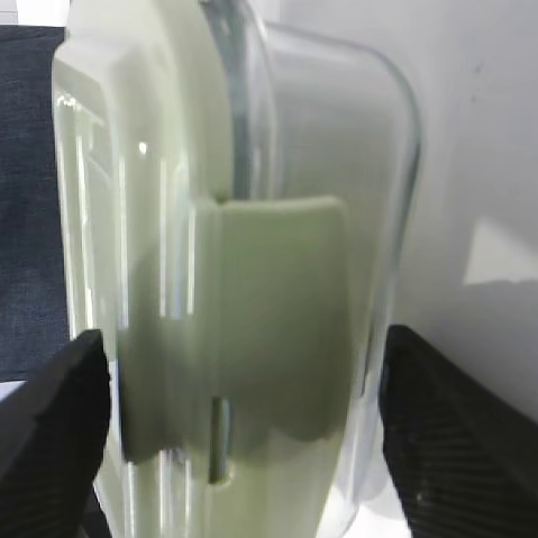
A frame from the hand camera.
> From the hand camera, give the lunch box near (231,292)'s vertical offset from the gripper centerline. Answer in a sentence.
In the gripper frame, the vertical correction needed to align with the lunch box near (231,292) is 3.3 cm up.
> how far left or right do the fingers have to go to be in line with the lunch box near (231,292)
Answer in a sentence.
The lateral move that lines the hand up with the lunch box near (231,292) is 0.2 cm to the left.
